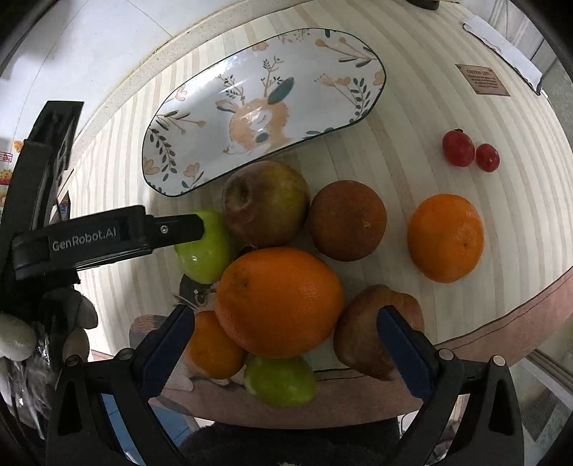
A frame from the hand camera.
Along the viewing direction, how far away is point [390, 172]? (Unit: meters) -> From the lens, point [390, 172] is about 0.162 meters away.
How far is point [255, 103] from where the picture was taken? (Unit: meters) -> In this image, the depth of point [255, 103] is roughly 0.191 meters.
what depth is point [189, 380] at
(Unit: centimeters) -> The distance from the camera to point [189, 380] is 21.6 centimeters.
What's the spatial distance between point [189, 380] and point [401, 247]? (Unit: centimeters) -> Measured in 3D, the distance from point [189, 380] to point [401, 247] is 27.3 centimeters.
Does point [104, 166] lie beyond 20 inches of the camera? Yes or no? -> no
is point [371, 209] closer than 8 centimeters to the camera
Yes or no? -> no
